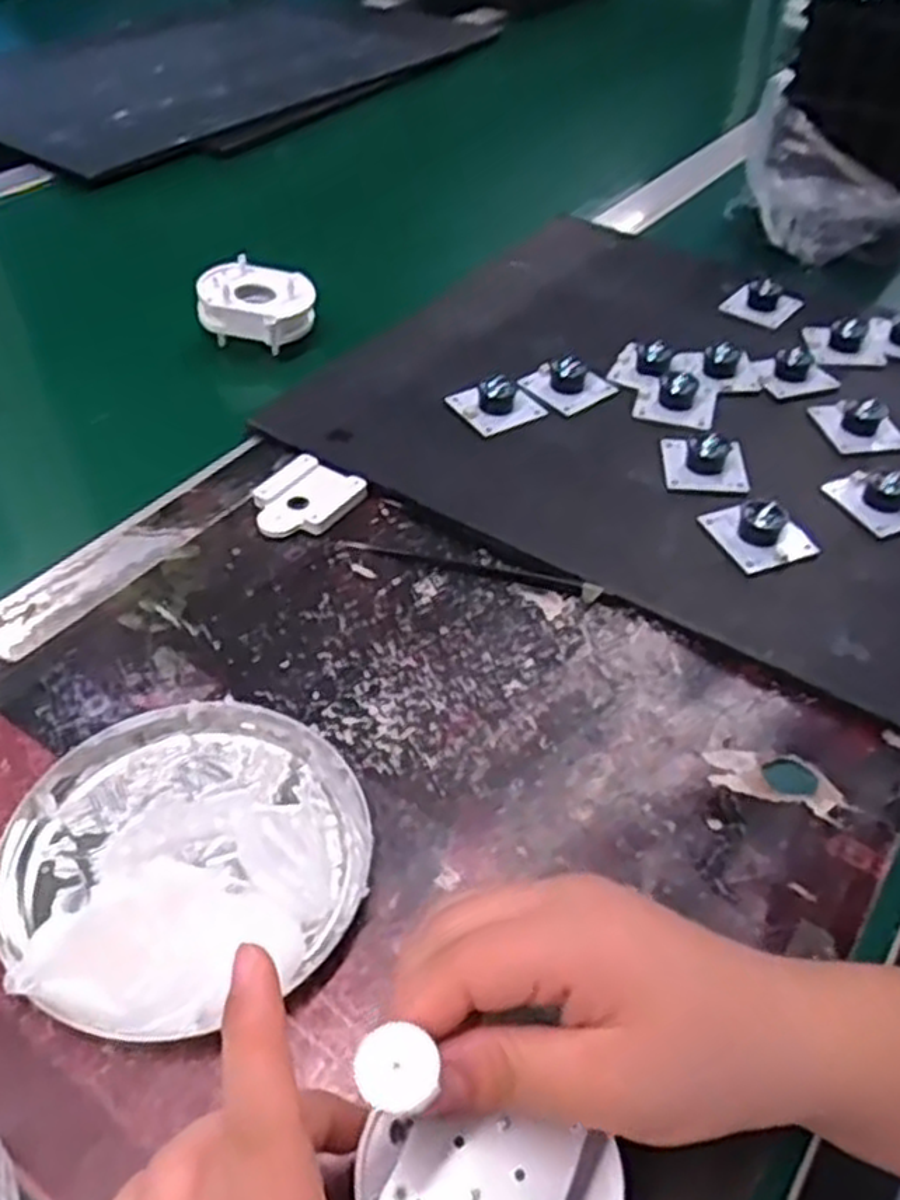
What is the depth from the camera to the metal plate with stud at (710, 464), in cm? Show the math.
Edges: (661, 464), (745, 464)
True size parallel to the image plane ≈ 4.5 cm
Apparent size = 745 - 661 = 84 px
Focal length ≈ 950 px
Distance from the camera = focal length × true size / apparent size = 950 × 4.5 / 84 = 50.9 cm
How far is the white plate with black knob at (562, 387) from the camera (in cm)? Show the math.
Edges: (518, 381), (618, 391)
True size parallel to the image plane ≈ 5.9 cm
Apparent size = √((618 - 518)² + (391 - 381)²) = 100 px
Distance from the camera = focal length × true size / apparent size = 950 × 5.9 / 100 = 56.0 cm
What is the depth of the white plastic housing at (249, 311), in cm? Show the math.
Edges: (196, 305), (316, 305)
True size parallel to the image plane ≈ 7.5 cm
Apparent size = 316 - 196 = 120 px
Distance from the camera = focal length × true size / apparent size = 950 × 7.5 / 120 = 59.4 cm
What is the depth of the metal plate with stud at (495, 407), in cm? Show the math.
Edges: (444, 400), (547, 414)
True size parallel to the image plane ≈ 5.9 cm
Apparent size = √((547 - 444)² + (414 - 400)²) = 104 px
Distance from the camera = focal length × true size / apparent size = 950 × 5.9 / 104 = 53.9 cm
